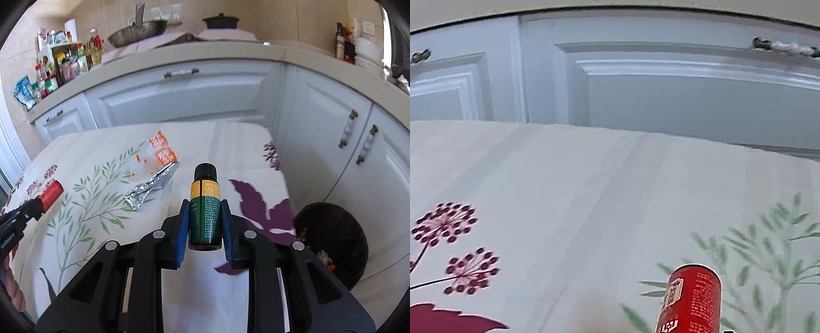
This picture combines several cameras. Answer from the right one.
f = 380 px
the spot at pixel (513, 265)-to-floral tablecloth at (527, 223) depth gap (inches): 1.5
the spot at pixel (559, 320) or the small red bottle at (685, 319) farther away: spot at pixel (559, 320)
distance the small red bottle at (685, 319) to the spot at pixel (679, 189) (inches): 7.5
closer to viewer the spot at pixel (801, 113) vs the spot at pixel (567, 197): spot at pixel (567, 197)
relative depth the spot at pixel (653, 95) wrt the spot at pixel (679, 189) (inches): 10.7
